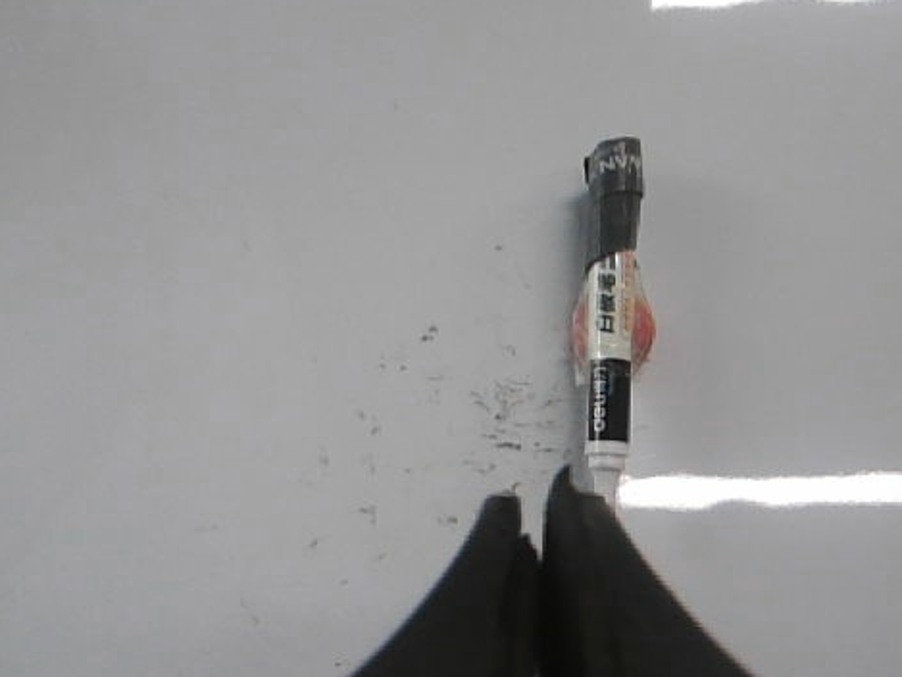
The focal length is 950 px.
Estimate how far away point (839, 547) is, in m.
0.330
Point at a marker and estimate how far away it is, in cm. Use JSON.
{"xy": [614, 327], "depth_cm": 32.4}
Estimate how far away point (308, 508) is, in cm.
33.7
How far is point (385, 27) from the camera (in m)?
0.375
